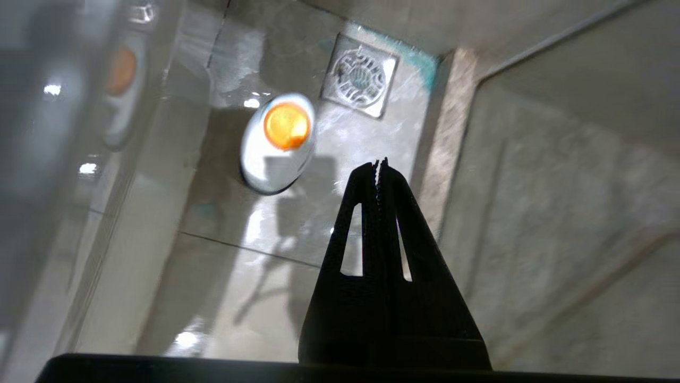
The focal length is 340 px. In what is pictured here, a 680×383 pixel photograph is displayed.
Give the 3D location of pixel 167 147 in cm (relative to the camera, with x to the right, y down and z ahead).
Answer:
(-23.4, -6.1, 46.8)

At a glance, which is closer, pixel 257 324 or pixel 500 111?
pixel 257 324

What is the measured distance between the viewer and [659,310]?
578mm

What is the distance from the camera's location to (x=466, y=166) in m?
0.542

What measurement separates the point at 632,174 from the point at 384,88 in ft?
1.513

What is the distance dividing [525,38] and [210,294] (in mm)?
543

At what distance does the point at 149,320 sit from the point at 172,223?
130 mm

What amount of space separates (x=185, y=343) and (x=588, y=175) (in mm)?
682

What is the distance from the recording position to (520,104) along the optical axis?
0.567 metres

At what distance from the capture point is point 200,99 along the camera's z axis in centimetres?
48.7

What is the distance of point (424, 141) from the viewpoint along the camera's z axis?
21.13 inches

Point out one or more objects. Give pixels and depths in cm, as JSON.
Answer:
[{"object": "square drain", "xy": [360, 80], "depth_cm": 53.3}]

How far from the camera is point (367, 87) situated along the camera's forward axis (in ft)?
1.749

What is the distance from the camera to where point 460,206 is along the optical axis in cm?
53.0

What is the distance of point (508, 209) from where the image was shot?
545 mm

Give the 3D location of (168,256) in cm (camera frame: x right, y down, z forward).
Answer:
(-22.8, 8.5, 45.8)

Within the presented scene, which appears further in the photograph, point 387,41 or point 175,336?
point 387,41
